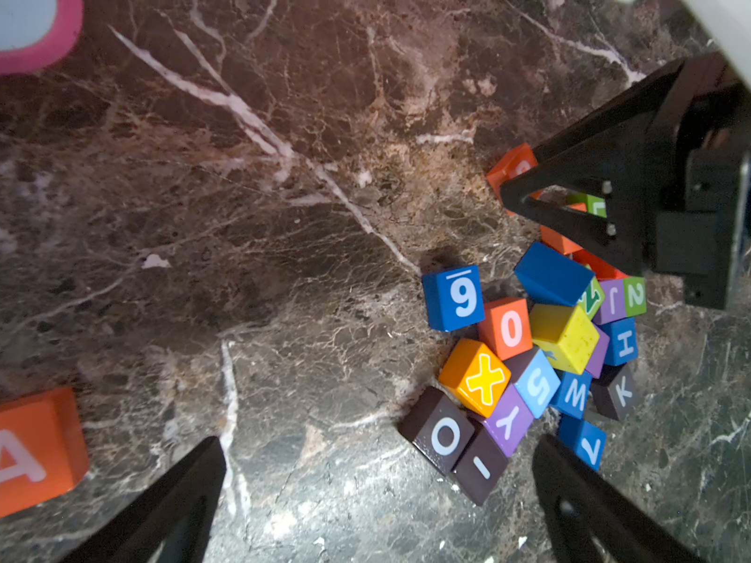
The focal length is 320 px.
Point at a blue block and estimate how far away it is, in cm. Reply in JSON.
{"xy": [555, 280], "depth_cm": 20.1}
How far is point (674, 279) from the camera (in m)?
0.298
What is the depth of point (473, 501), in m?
0.175
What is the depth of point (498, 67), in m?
0.210
